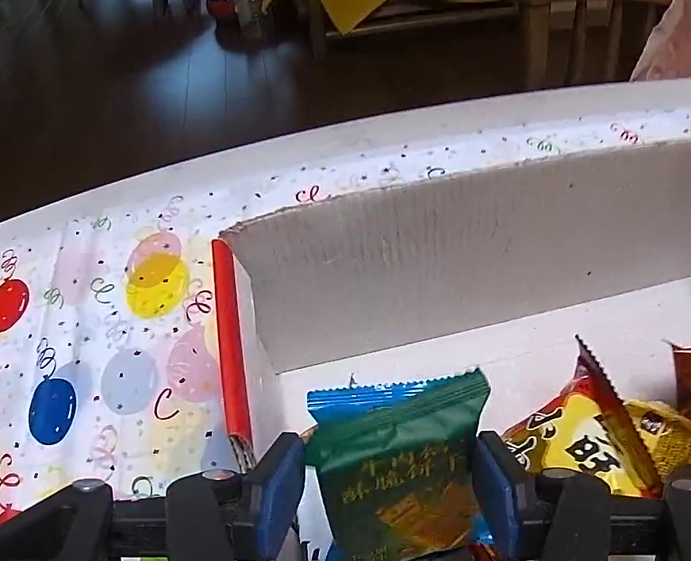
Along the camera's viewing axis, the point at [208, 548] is 7.6 cm out.
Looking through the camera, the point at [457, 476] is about 14.5 cm away.
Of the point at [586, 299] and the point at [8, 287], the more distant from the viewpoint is the point at [8, 287].
